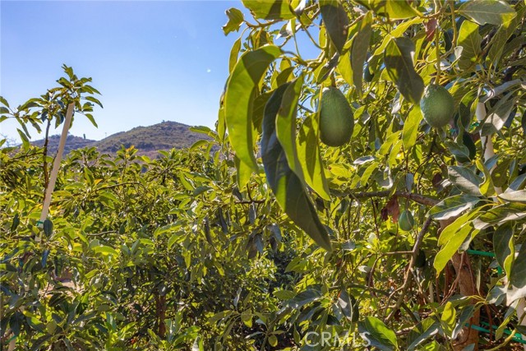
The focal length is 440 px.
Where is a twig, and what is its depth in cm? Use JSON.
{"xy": [410, 267], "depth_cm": 133.3}
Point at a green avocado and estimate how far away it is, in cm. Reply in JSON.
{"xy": [335, 117], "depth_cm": 69.8}
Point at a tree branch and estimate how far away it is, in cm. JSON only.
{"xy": [397, 194], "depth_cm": 139.0}
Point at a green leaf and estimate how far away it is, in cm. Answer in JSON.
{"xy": [288, 177], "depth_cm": 57.1}
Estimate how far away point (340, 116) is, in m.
0.700
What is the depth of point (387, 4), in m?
0.624
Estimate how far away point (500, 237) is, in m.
0.878
